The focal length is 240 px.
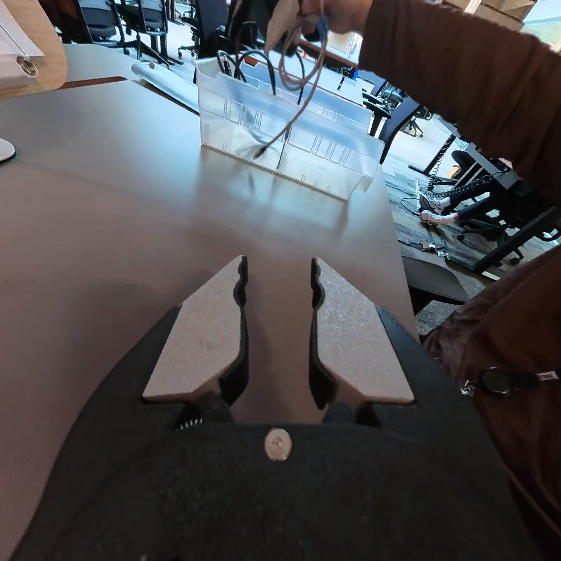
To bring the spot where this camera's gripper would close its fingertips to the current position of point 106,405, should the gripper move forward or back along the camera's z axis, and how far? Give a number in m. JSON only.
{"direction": "back", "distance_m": 0.092}

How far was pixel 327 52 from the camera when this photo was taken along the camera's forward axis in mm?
2067

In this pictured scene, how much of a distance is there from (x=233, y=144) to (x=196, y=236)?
0.21m

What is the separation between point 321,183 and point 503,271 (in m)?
2.68

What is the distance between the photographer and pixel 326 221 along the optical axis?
35.0 cm

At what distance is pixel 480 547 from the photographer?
0.124 feet

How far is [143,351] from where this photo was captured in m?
0.07

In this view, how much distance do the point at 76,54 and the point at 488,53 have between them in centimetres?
73.1

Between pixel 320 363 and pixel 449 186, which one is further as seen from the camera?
pixel 449 186

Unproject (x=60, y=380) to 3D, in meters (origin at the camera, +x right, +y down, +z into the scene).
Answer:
(-0.131, 0.060, 0.140)

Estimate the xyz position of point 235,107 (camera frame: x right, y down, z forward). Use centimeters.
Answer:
(-6.4, -24.7, 33.7)

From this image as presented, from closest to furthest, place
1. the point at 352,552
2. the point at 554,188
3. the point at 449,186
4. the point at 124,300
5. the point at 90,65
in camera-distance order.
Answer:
1. the point at 352,552
2. the point at 124,300
3. the point at 554,188
4. the point at 90,65
5. the point at 449,186

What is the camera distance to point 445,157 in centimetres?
366.0

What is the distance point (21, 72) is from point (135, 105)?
0.908 feet

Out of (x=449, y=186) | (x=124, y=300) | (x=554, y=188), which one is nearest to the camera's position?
(x=124, y=300)

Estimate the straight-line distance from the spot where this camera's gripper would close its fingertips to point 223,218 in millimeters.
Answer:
159

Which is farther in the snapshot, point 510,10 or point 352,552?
point 510,10

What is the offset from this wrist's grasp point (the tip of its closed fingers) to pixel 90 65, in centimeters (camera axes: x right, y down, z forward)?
(-37.8, -41.3, 31.7)

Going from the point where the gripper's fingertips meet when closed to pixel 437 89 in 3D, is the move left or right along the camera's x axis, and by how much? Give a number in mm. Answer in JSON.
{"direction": "right", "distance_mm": 224}

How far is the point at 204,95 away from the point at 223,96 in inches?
1.14

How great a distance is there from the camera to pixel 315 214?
1.165 feet

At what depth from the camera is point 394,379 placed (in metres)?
0.07

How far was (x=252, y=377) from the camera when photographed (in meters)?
0.17

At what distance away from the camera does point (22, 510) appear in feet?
0.35

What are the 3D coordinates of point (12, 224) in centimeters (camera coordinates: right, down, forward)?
(-22.3, -4.7, 19.6)

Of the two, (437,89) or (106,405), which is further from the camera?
(437,89)

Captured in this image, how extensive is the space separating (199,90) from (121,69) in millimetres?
353
